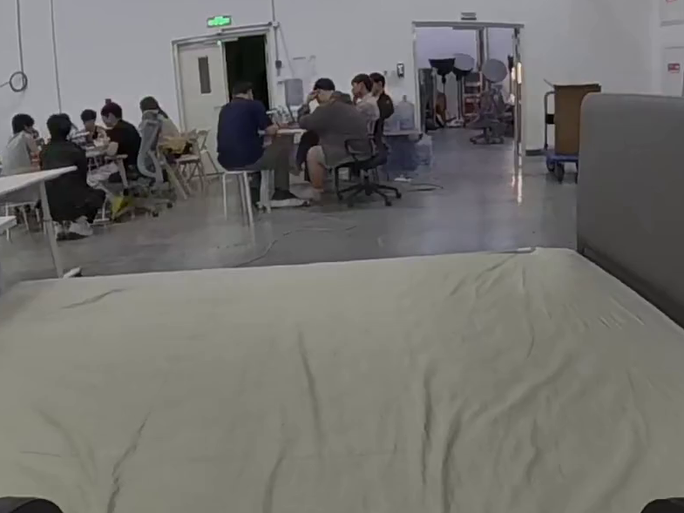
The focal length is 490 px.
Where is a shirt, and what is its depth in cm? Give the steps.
Pixel: (243, 120)
Opposite edges: (241, 167), (245, 97)
Size in the image = sqrt((245 - 241)^2 + (167 - 97)^2) = 70 px
Actual size: about 60.6 cm
Distance from the camera = focal length * actual size / size in the image = 490 * 60.6 / 70 = 424.2 cm
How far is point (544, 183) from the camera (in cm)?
540.3
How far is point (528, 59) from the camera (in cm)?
687.8
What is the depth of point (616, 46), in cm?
680.8
